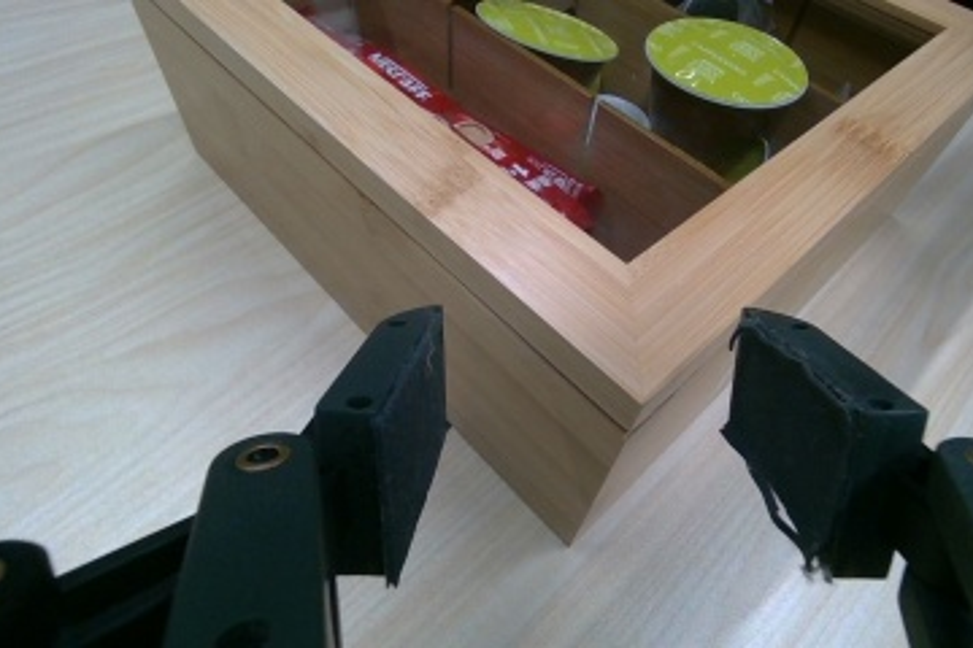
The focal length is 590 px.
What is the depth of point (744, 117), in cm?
18.8
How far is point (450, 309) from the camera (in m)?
0.143
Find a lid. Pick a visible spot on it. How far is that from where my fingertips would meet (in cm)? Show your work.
Where the fingertips would meet: at (593, 362), depth ≈ 11.4 cm
Lid: at (717, 58), depth ≈ 18.8 cm
Ahead = object depth - fingertip depth = 18.8 - 11.4 = 7.4 cm
Right of the fingertips ≈ 4.6 cm
Down from the fingertips ≈ -9.3 cm
Distance = sqrt(ahead^2 + right^2 + down^2) = sqrt(7.4^2 + 4.6^2 + (-9.3)^2) = 12.7 cm
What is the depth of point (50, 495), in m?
0.166
